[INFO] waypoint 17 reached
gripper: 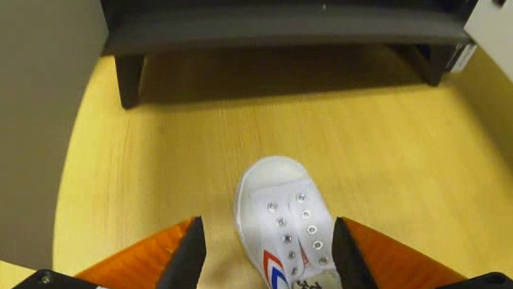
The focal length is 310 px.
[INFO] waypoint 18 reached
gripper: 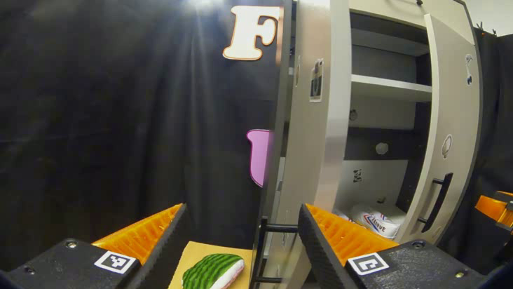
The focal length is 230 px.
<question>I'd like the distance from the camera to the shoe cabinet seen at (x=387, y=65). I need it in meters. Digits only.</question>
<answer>0.666</answer>
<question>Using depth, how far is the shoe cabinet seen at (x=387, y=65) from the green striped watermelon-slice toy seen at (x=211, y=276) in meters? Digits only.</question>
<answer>1.047</answer>
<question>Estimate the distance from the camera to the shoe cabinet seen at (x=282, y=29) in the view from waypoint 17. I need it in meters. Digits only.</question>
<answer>0.278</answer>
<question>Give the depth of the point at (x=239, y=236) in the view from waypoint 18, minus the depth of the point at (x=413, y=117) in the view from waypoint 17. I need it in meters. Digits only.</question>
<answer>0.835</answer>
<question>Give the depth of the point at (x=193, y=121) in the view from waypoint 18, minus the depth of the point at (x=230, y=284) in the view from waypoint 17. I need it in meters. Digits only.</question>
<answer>0.809</answer>
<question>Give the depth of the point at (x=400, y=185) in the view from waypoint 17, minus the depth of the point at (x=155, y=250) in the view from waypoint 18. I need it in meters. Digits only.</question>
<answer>0.236</answer>
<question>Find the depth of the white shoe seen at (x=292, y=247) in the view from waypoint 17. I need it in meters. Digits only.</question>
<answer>0.245</answer>
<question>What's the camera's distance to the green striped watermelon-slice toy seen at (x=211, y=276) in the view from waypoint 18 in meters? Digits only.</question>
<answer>0.649</answer>
